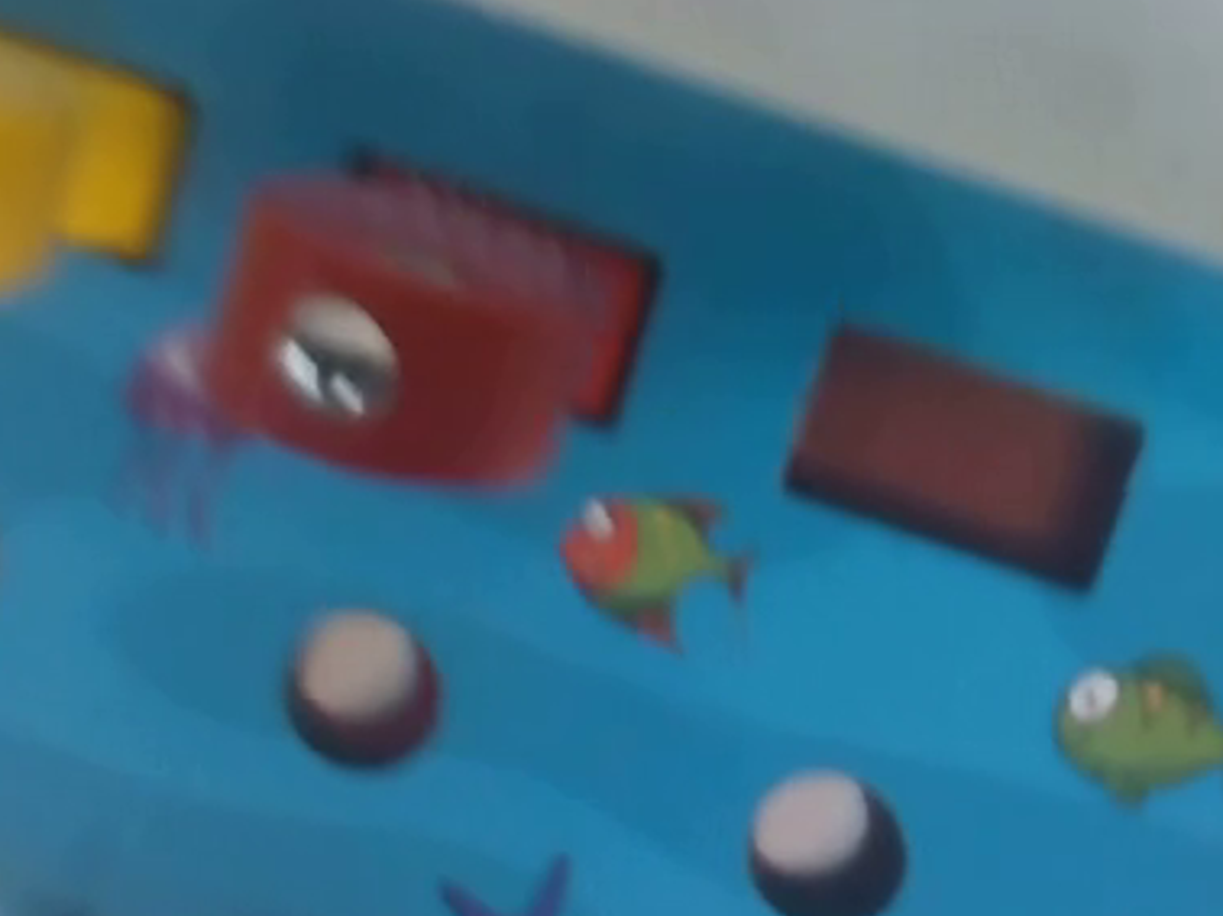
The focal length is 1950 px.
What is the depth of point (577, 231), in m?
0.15
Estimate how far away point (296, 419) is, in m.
0.12
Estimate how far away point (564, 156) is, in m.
0.15
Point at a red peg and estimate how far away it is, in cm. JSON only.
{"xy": [383, 335], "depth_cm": 11.7}
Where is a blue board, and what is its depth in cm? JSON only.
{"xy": [836, 658], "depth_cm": 15.5}
